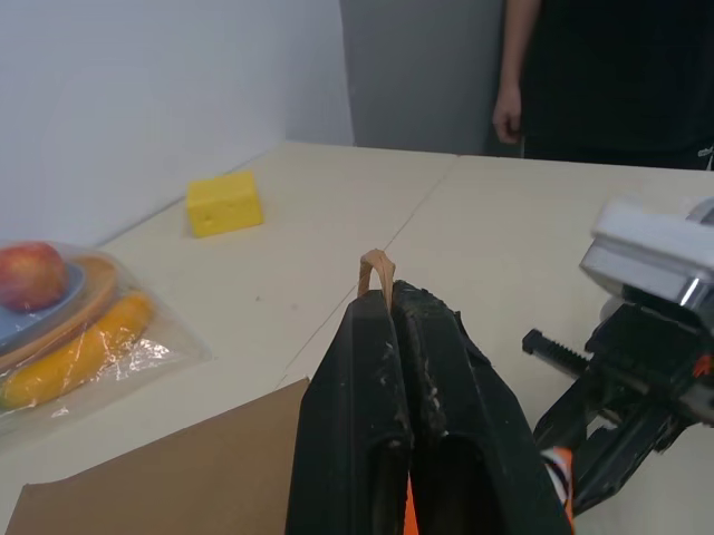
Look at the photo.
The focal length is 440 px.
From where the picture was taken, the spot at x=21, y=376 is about 37 cm away.
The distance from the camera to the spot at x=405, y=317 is 8 cm.
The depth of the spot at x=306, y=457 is 6 cm.
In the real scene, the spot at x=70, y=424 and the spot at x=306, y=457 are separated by 41 cm, point to point.
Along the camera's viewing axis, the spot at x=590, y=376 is 20 cm out.
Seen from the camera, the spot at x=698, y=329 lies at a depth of 17 cm.
